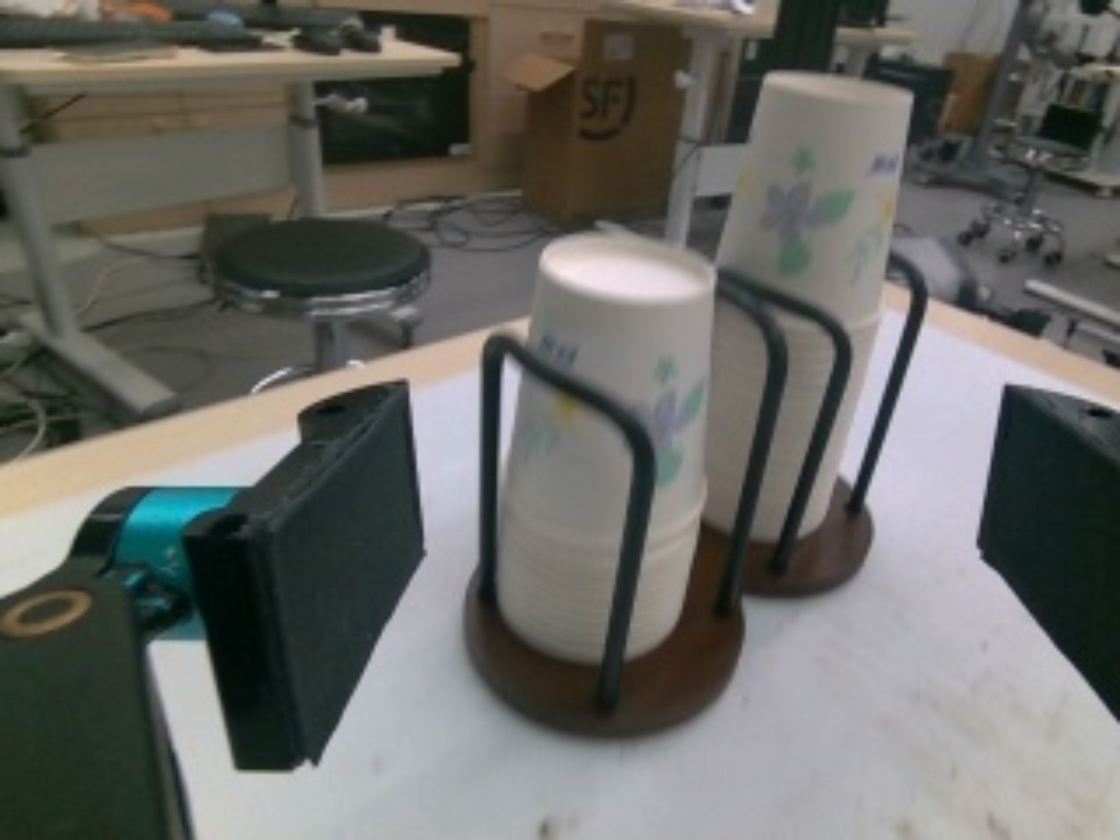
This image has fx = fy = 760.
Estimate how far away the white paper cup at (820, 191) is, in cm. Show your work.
Real span ~ 5.7 cm
Edge pixels: (741, 171), (894, 210)
Apparent span = sqrt((894 - 741)**2 + (210 - 171)**2) = 158 px
Depth = focal length * real span / apparent span = 760 * 5.7 / 158 = 27.4 cm
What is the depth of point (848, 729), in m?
0.271
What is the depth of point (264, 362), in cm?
167.2
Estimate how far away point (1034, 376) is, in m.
0.553
